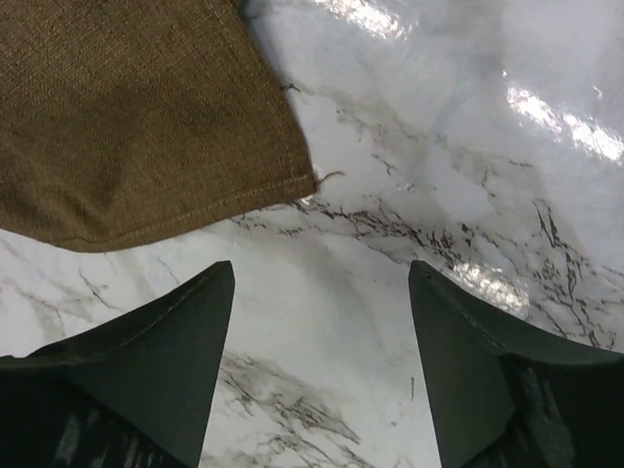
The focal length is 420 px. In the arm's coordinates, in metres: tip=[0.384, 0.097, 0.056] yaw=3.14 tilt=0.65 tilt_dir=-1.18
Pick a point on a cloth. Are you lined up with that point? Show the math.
Cloth: at (147, 127)
Going straight down, the gripper lands at: (347, 237)
Offset right in the picture ≈ -0.086 m
Offset up in the picture ≈ 0.049 m
Picture right, in the arm's axes = (cos(yaw), sin(yaw)) = (cos(3.14), sin(3.14)) = (-1.000, 0.002)
Picture up, in the arm's axes = (-sin(yaw), cos(yaw)) = (-0.002, -1.000)
Move = offset right × picture right + offset up × picture up = -0.086 × (-1.000, 0.002) + 0.049 × (-0.002, -1.000) = (0.086, -0.049) m
Goal = tip + move = (0.384, 0.097) + (0.086, -0.049) = (0.470, 0.048) m
Distance to move = √(0.086² + (-0.049)²) = 0.099 m
Lined up (within 0.02 m)? 0.099 ≥ 0.02, so no
